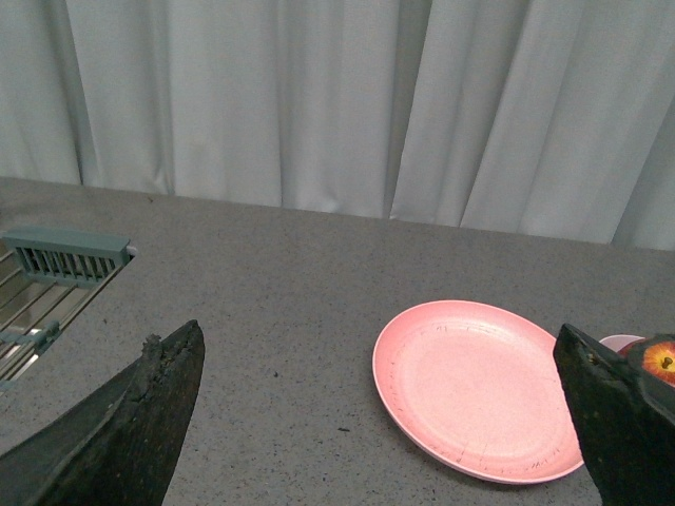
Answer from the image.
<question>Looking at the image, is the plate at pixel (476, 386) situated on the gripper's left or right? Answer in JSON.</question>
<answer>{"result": "right"}</answer>
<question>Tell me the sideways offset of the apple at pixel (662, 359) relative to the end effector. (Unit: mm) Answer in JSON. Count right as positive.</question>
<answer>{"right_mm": 308}</answer>
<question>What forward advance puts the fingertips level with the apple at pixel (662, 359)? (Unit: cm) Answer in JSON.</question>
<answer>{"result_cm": 22.3}</answer>
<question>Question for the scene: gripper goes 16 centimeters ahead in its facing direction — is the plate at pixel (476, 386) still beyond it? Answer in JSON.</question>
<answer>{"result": true}</answer>
